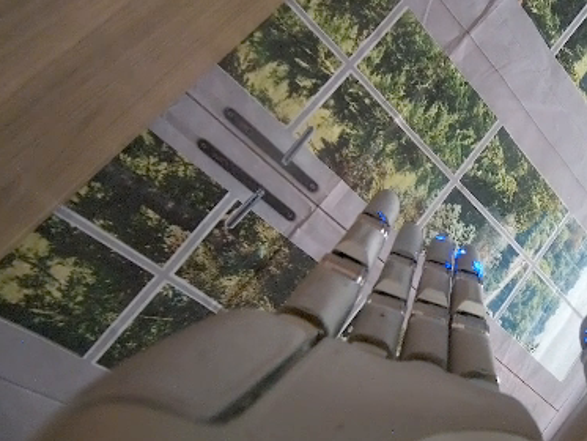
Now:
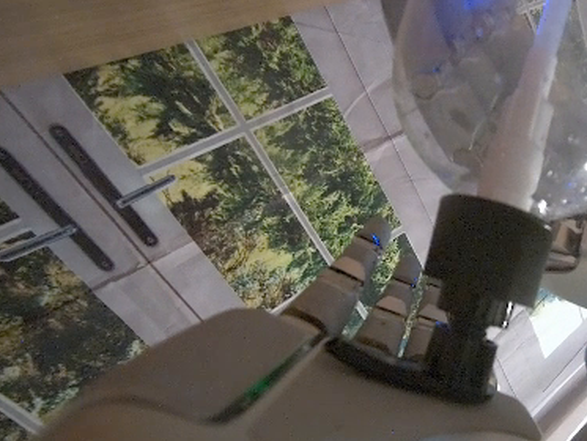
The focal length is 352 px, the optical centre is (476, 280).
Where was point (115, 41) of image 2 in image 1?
[240, 16]
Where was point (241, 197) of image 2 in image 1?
[364, 131]
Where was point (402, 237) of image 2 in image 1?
[501, 131]
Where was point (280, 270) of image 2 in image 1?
[410, 189]
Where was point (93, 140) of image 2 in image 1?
[252, 113]
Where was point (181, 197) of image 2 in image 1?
[322, 144]
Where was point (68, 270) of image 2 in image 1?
[269, 225]
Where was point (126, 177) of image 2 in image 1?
[282, 137]
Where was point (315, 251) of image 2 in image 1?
[432, 165]
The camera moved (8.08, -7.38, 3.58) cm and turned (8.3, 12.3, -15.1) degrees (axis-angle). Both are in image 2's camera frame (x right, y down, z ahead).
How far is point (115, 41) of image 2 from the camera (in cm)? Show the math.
In image 1: (240, 16)
Lens distortion: small, but non-square pixels can throw off triangulation
Depth ≈ 33.2 cm
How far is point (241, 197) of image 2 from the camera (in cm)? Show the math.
In image 1: (364, 131)
Lens distortion: small, but non-square pixels can throw off triangulation
Depth ≈ 44.0 cm
